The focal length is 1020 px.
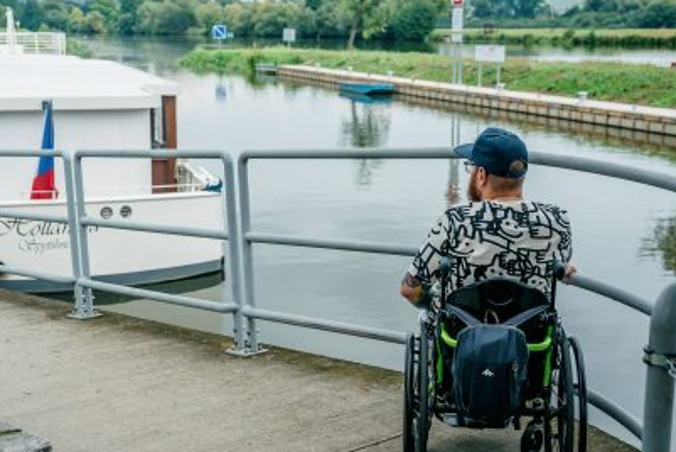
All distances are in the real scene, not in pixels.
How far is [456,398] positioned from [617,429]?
6.68 meters

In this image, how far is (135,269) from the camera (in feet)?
45.7

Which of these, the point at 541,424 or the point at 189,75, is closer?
the point at 541,424

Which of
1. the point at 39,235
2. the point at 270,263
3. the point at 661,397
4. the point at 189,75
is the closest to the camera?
the point at 661,397

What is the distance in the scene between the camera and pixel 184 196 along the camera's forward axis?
13.8 m

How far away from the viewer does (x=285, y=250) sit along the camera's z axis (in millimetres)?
16853

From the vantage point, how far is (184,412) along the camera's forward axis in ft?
15.8

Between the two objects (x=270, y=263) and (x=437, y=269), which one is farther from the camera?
(x=270, y=263)

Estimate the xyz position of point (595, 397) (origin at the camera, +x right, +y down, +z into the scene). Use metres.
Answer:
(1.07, 0.71, 4.25)

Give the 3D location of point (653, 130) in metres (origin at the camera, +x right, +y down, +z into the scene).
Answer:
(9.68, -2.92, 31.79)

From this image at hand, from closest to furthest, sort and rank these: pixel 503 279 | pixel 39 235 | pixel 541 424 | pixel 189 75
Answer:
pixel 503 279 → pixel 541 424 → pixel 39 235 → pixel 189 75

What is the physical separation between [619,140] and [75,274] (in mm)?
27152

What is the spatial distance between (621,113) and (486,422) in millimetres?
31755

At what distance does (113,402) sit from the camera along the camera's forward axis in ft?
16.4

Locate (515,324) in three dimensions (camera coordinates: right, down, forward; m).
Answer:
(0.59, 0.33, 3.39)

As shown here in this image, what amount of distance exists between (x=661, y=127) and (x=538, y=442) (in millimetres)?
29087

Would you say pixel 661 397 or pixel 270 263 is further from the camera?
pixel 270 263

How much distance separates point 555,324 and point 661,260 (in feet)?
44.6

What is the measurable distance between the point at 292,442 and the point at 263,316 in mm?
1255

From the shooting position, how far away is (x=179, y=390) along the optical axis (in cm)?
515

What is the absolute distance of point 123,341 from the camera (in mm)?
6153

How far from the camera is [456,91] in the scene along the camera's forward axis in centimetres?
4529

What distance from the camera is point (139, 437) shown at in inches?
178
